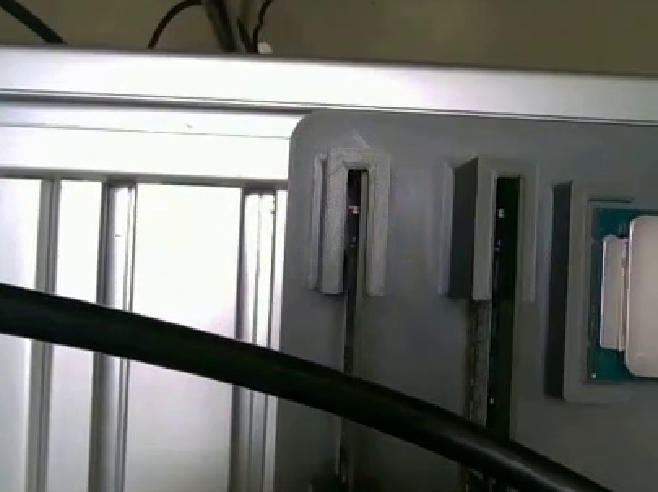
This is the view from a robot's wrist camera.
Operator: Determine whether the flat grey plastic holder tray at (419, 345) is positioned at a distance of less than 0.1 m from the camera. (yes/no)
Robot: No.
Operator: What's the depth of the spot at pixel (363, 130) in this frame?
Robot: 0.177 m.
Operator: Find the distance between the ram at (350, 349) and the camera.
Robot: 0.171 m.
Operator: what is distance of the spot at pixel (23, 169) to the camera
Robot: 0.177 m.
